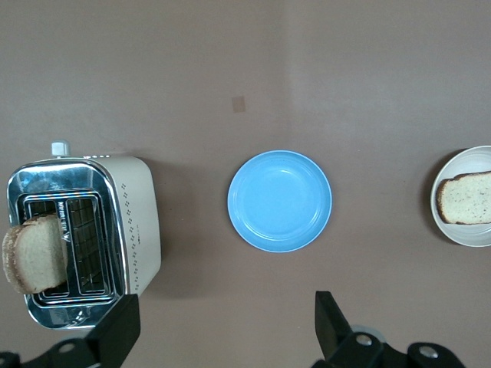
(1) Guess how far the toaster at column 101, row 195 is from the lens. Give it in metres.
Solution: 0.405 metres
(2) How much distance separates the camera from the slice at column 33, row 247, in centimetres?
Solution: 38.9 centimetres
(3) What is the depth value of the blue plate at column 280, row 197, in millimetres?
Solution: 584 millimetres
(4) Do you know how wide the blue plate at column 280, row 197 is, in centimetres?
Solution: 19.9 centimetres
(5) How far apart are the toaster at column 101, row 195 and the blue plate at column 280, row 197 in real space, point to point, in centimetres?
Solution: 31.9 centimetres
